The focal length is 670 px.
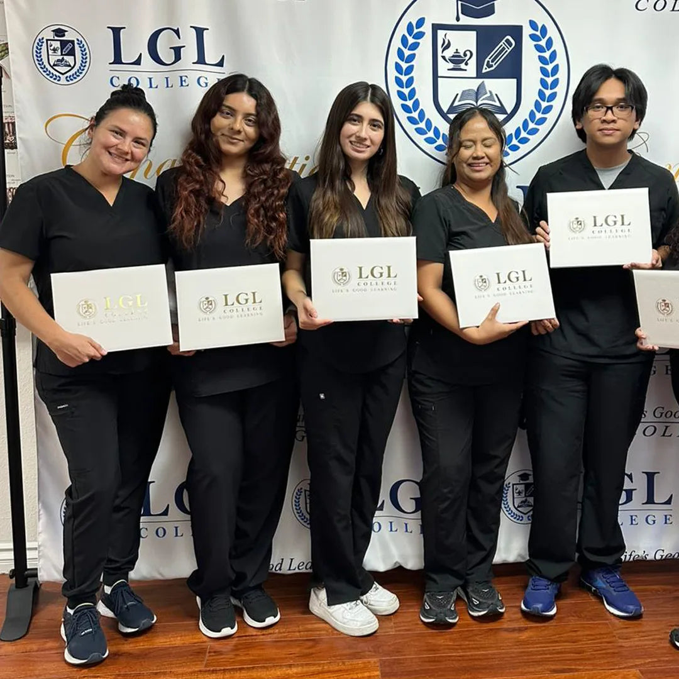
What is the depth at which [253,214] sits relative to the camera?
1.76 m

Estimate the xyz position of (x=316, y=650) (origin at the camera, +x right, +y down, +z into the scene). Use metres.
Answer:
(-0.06, 0.87, 1.89)

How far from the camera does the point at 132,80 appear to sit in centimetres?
203

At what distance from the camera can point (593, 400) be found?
198cm

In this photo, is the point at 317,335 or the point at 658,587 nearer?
the point at 317,335

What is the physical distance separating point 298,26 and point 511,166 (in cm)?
80

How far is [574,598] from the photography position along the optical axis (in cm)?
213

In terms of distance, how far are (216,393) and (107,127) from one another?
723 mm

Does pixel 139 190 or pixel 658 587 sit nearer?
pixel 139 190

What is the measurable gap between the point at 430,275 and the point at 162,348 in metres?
0.78

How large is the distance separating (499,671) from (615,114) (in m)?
1.56

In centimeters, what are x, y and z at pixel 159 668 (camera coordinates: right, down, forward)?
(-49, 89, 182)

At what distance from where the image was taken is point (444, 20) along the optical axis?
2.10 m

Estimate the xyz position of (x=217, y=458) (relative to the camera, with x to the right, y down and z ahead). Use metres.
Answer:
(-0.33, 0.32, 1.83)

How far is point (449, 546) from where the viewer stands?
201 centimetres

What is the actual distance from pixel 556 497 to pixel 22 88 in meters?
2.00

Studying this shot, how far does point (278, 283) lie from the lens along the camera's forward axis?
69.9 inches

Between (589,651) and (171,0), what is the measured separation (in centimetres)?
223

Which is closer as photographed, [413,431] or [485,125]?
[485,125]

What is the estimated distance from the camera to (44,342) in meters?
1.68

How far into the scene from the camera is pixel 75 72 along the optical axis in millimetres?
1993
